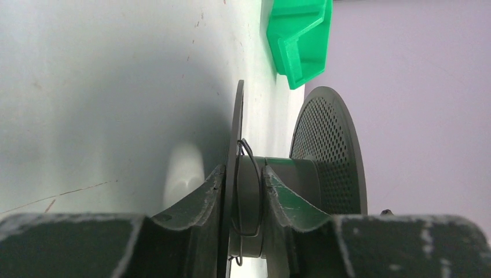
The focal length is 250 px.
Query: Along the approach axis only, how far from the fingertips to the perforated flange at pixel (x=324, y=142), in meters? A rough figure will do. Reply in plain English.
Result: 0.03 metres forward.
Query: Could you work out how far sideways the hand needs to shift to line up with the perforated flange at pixel (x=324, y=142), in meters? A rough figure will do. Reply in plain English.
Result: Something like 0.06 metres right.
